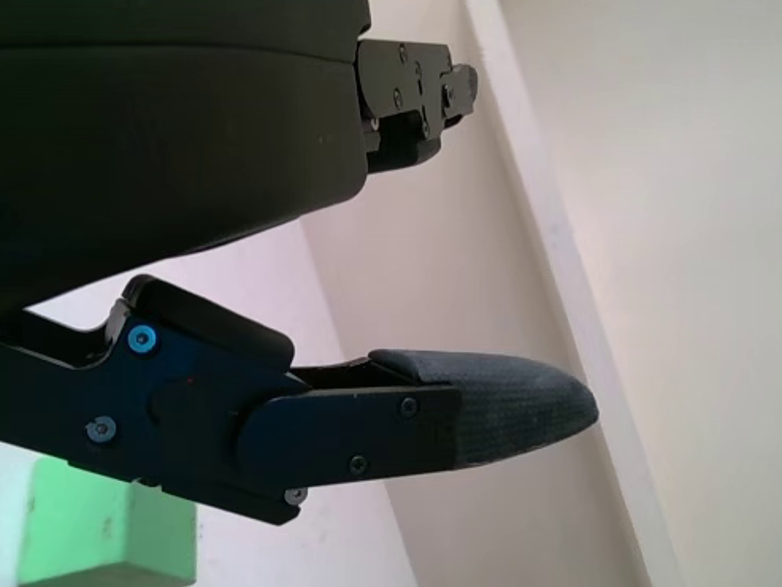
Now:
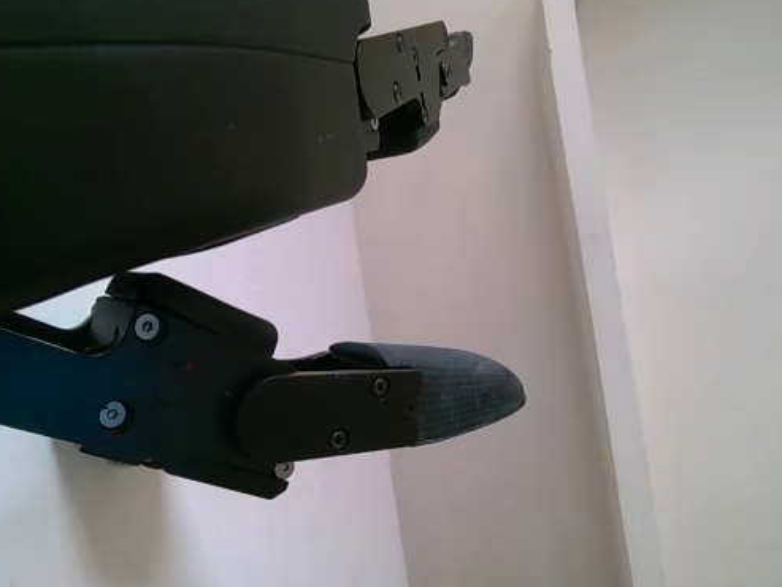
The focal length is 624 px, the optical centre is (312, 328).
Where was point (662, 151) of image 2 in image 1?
[606, 125]
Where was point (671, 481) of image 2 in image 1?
[660, 449]
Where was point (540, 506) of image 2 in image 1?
[537, 503]
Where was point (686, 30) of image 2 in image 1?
[612, 0]
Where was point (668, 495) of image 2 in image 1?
[659, 463]
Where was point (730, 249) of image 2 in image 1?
[686, 215]
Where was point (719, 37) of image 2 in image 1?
[645, 3]
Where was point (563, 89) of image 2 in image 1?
[500, 90]
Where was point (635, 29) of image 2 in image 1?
[562, 5]
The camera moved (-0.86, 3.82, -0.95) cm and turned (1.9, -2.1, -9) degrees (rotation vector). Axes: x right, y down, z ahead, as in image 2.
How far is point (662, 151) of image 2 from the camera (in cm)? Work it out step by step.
Match in image 1: (606, 125)
Lens distortion: small
With the camera's turn undone = (606, 125) rotated by (-1.9, 2.1, 9) degrees = (659, 194)
Disparity in y = 194 - 151 = 43 px
Pixels from centre = 194 - 328 = -134 px
Depth = (focal length * move down - pixels from centre * move ahead) / disparity = (624 * 3.82 - (-134) * (-0.95)) / 43 = (2383.68 - 127.3) / 43 = 2256.38 / 43 = 52.5 cm
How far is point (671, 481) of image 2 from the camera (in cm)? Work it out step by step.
Match in image 1: (660, 449)
Lens distortion: small
With the camera's turn undone = (660, 449) rotated by (-1.9, 2.1, 9) degrees = (668, 530)
Disparity in y = 530 - 481 = 49 px
Pixels from centre = 530 - 328 = 202 px
Depth = (focal length * move down - pixels from centre * move ahead) / disparity = (624 * 3.82 - 202 * (-0.95)) / 49 = (2383.68 - (-191.9)) / 49 = 2575.58 / 49 = 52.6 cm
